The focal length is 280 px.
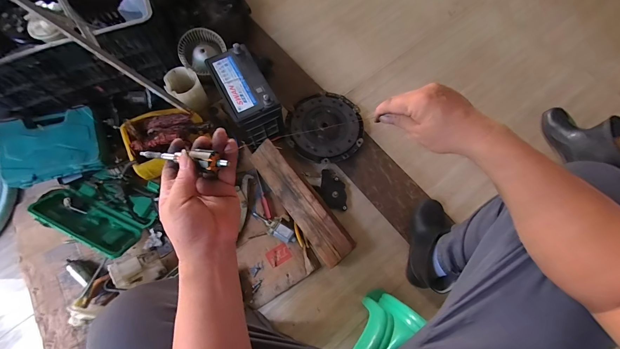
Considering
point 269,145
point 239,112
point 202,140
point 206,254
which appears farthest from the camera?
point 269,145

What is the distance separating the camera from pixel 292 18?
1140 mm

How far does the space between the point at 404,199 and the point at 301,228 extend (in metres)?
0.327

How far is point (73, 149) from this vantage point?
30.37 inches

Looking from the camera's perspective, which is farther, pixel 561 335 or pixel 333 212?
pixel 333 212

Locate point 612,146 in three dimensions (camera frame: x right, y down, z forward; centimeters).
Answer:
(80.5, -7.4, 73.4)

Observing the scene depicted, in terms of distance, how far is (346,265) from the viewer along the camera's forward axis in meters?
0.768

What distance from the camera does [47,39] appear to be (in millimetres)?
770

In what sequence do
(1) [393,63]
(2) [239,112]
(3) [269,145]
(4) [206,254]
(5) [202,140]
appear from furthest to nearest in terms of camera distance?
(1) [393,63] → (3) [269,145] → (2) [239,112] → (5) [202,140] → (4) [206,254]

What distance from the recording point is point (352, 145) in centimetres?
84.8

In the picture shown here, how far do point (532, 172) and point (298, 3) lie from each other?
111.3 cm

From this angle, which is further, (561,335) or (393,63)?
(393,63)

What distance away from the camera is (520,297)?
372 mm

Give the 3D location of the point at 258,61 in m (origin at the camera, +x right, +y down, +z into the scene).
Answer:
(-0.183, -0.398, 0.973)

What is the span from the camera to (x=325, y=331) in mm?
709

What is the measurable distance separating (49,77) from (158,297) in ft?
2.576

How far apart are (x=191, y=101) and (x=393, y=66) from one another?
72.0 cm

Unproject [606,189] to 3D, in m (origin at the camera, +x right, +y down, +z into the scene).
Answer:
(0.407, 0.021, 0.379)

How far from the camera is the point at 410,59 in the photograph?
40.94 inches

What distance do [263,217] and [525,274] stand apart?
60.2cm

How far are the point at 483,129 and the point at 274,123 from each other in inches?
22.23

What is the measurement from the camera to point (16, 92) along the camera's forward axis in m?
0.752
